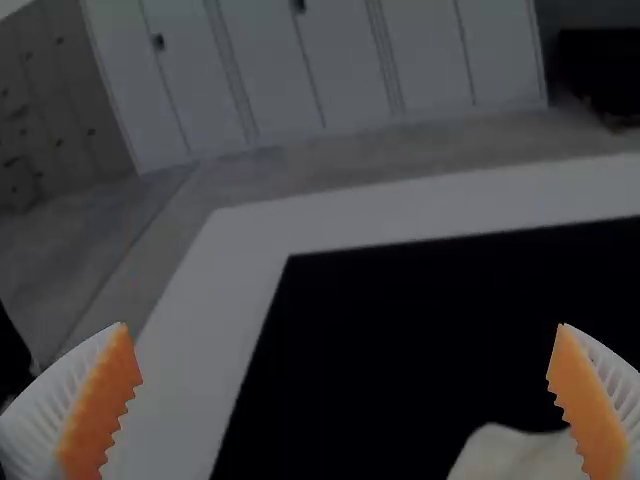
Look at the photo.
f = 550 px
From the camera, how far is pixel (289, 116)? 354.9 cm
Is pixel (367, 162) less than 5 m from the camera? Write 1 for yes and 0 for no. 1
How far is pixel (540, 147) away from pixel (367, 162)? 97.2 cm
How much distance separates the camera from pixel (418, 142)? 315.6 cm
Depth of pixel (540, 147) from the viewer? 278.3 cm
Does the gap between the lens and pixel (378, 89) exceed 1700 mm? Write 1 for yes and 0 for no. 1
